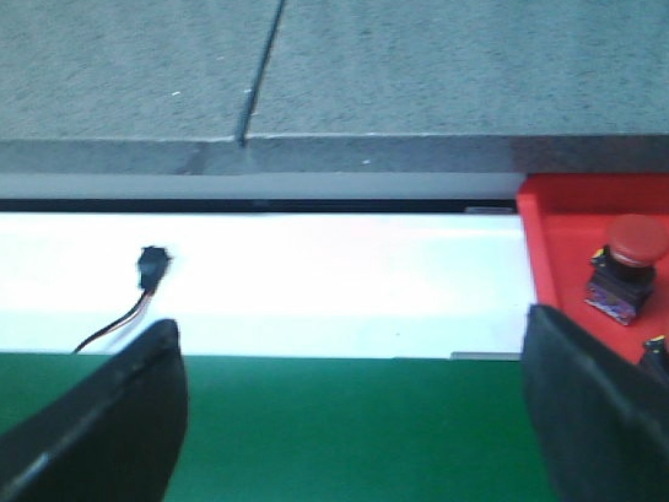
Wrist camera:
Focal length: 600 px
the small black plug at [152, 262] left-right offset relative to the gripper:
16.0 cm left
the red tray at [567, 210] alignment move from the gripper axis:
17.3 cm right, then 11.4 cm down
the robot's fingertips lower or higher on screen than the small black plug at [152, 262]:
lower
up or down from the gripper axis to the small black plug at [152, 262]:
down
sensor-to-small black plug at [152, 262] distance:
48.2 cm
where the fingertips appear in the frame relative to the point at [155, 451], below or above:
above
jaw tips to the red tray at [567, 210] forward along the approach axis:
35.8 cm
